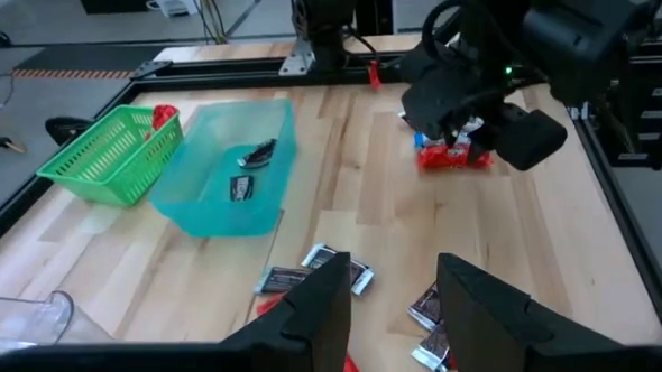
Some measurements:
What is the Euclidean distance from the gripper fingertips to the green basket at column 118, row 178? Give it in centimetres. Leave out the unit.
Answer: 44.2
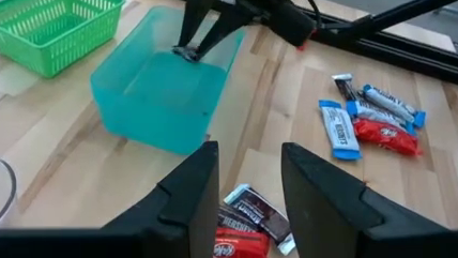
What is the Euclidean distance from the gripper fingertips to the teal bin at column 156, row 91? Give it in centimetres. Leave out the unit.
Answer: 33.5
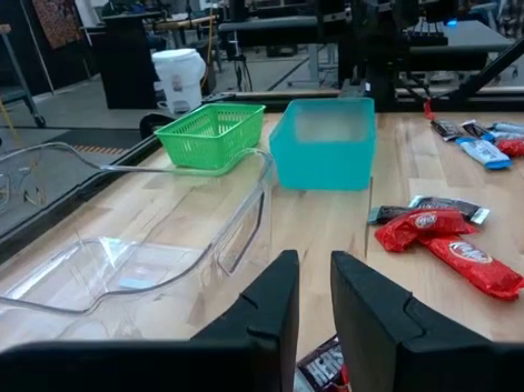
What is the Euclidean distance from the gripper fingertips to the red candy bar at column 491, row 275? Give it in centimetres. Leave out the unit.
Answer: 22.4
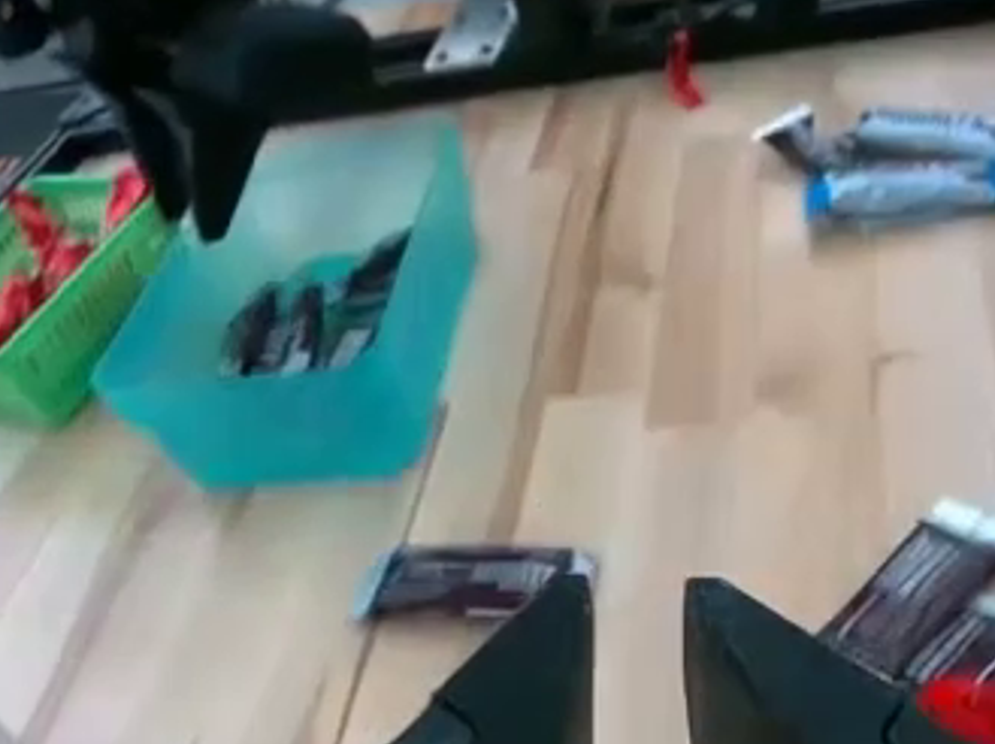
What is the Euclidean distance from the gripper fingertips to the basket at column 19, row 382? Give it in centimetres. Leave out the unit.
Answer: 43.3
